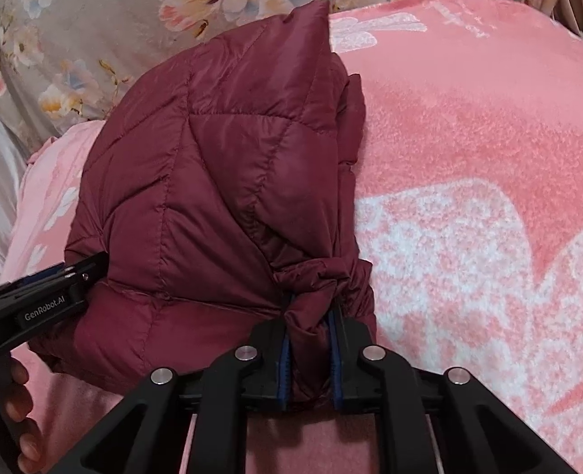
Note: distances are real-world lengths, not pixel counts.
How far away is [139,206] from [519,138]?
0.825ft

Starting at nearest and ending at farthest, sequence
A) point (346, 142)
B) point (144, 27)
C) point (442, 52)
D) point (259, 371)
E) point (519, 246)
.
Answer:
point (259, 371)
point (519, 246)
point (346, 142)
point (442, 52)
point (144, 27)

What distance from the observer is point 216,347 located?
0.113 meters

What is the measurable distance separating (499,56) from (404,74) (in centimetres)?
16.2

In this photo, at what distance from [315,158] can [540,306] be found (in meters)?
0.126

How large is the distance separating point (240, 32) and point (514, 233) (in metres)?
0.207

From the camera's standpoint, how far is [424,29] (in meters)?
0.339

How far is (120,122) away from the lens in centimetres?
17.0

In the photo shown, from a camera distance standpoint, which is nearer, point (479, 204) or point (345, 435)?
point (345, 435)

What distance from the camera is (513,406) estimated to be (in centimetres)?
6.8

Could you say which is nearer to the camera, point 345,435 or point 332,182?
point 345,435

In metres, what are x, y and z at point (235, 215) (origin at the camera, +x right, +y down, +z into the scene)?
(-0.024, -0.009, 0.116)

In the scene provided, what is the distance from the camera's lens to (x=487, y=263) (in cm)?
11.0

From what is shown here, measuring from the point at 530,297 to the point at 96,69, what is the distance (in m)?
0.920

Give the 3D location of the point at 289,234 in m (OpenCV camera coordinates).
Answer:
(-0.001, -0.001, 0.111)

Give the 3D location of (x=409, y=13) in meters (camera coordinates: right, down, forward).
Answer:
(0.245, -0.479, 0.413)

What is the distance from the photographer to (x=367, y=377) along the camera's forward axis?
0.227 ft

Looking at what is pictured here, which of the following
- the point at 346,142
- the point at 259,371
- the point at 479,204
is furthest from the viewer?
the point at 346,142

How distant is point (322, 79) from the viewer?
0.125 meters

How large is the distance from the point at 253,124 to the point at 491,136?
0.166 metres

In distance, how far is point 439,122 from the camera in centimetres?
18.2

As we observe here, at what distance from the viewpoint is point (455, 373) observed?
0.061 meters

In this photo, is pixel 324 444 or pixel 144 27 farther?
pixel 144 27
